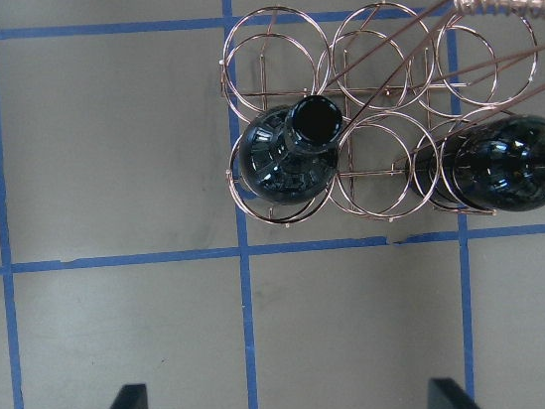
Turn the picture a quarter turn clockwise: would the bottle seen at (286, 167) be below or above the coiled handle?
above
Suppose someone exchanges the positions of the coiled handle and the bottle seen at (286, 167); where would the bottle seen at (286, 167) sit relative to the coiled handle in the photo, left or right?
right
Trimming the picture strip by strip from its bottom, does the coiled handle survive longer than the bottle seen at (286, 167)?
yes
